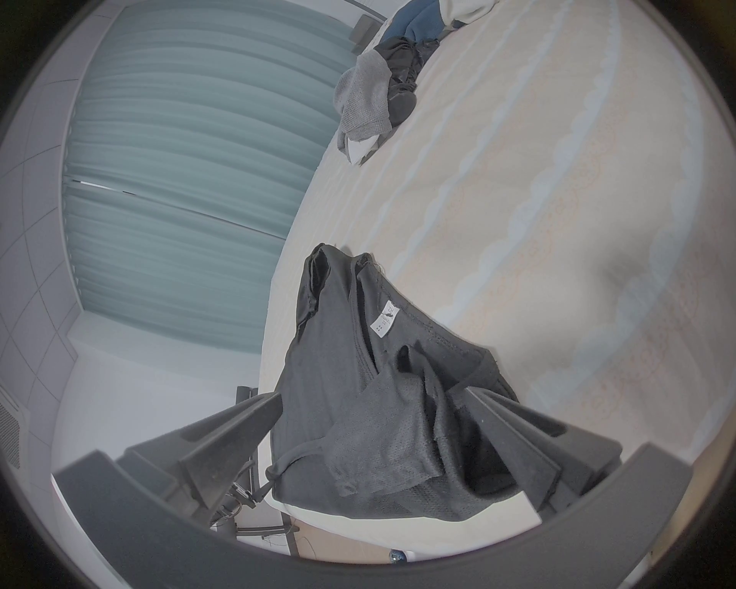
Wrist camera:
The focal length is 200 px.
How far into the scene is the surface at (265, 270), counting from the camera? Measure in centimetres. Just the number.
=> 168.2
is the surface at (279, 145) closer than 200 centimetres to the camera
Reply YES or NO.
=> YES.
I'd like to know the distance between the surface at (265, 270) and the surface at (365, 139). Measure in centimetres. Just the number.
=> 167.3
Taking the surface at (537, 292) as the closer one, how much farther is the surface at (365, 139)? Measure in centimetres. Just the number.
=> 20.3
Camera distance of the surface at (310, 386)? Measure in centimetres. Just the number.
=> 29.7
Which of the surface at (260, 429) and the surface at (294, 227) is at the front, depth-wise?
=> surface at (260, 429)
